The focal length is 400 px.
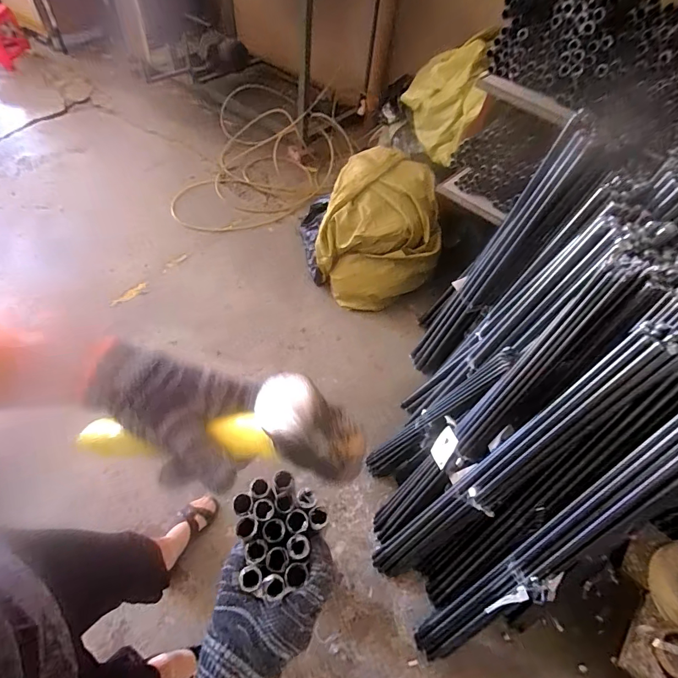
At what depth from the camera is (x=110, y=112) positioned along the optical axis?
7.327ft

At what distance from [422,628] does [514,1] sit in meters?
1.585

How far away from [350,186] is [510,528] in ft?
4.153

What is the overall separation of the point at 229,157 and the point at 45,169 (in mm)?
845

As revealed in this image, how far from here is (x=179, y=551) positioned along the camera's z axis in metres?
1.021

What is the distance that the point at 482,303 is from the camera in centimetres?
121.3

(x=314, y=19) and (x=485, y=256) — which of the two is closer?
(x=485, y=256)

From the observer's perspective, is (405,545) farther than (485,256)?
No

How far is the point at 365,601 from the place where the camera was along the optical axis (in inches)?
42.92

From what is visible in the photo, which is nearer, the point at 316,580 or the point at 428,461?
the point at 316,580

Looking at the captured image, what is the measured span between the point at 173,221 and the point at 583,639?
2.068m

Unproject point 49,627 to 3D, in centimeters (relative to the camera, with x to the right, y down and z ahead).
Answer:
(-23.2, 23.1, 32.2)

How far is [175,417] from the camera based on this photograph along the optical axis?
265 millimetres

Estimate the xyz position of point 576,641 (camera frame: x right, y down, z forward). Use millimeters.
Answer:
(616, 784, 1041)

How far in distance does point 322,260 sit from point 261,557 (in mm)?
1260

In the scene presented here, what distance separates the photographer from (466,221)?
1.769 meters

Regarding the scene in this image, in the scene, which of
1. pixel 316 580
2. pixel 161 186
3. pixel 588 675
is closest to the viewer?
pixel 316 580

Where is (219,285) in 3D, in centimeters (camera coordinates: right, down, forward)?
(-50.3, -22.4, 169.3)

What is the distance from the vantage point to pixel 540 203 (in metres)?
1.014

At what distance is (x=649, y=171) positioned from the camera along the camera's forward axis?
91.6 cm

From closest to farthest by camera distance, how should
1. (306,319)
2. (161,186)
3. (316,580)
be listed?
(316,580)
(306,319)
(161,186)

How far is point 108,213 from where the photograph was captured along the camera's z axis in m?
1.811

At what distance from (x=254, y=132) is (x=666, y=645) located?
2.561 meters
